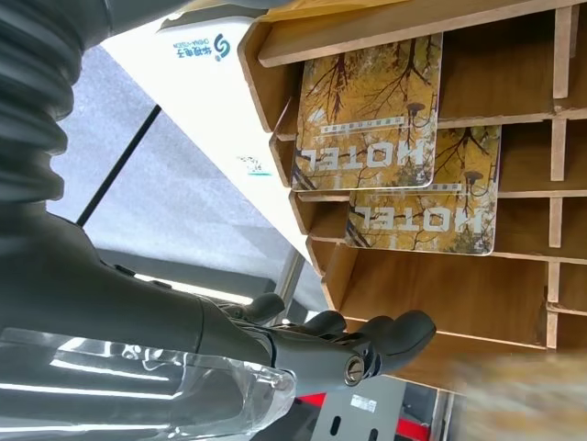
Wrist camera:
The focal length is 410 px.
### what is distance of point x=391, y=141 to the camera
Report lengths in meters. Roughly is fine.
0.13m

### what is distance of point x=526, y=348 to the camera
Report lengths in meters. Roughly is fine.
0.19m

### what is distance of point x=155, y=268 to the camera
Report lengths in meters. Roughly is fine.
3.19m

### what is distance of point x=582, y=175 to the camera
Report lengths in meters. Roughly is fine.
0.12m

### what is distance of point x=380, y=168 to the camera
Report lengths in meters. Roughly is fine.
0.13m

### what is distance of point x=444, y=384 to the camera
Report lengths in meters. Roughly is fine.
0.19m

